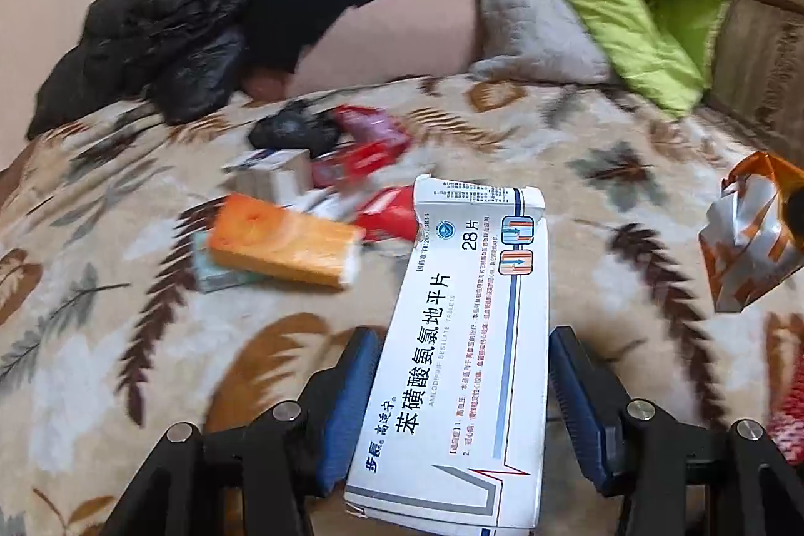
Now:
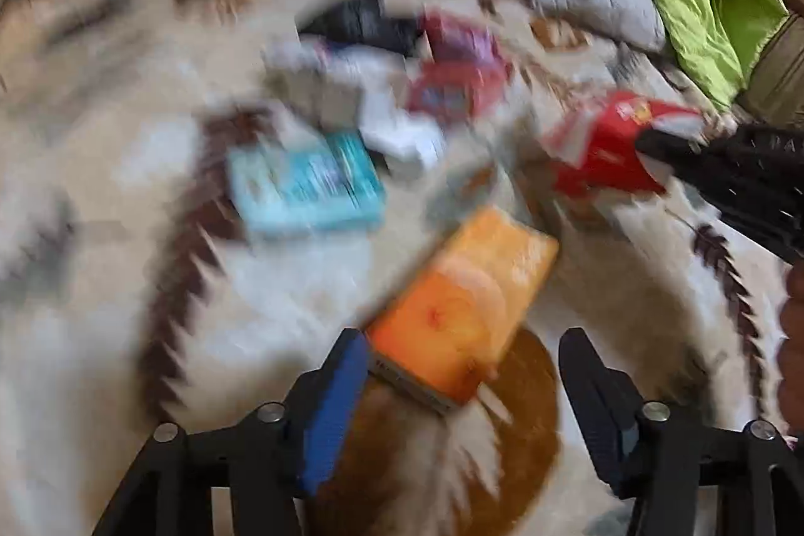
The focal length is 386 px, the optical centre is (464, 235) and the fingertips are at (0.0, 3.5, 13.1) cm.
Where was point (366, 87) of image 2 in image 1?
[275, 174]
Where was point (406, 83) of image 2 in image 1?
[310, 167]
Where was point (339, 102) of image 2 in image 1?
[264, 189]
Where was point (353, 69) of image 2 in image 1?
[270, 162]
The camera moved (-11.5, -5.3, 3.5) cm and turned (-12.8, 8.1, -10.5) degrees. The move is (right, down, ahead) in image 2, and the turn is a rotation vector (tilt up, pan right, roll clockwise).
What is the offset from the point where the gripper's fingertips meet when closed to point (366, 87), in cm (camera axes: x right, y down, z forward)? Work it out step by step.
Same point in image 1: (275, 174)
Lens distortion: too large to triangulate
Depth by eye ≈ 19.7 cm
Right of the camera ≈ -5.4 cm
Down from the camera ≈ -8.2 cm
From the fingertips = (right, down, depth) − fingertips = (-5.4, -8.2, 19.7) − (0.0, 3.5, 13.1) = (-5.4, -11.7, 6.6) cm
Between the fingers? no
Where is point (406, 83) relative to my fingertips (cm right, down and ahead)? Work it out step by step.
Same point in image 1: (310, 167)
Lens distortion: too large to triangulate
Depth by eye ≈ 21.2 cm
Right of the camera ≈ -3.4 cm
Down from the camera ≈ -8.9 cm
From the fingertips = (right, down, depth) − fingertips = (-3.4, -8.9, 21.2) − (0.0, 3.5, 13.1) = (-3.4, -12.4, 8.1) cm
Between the fingers? no
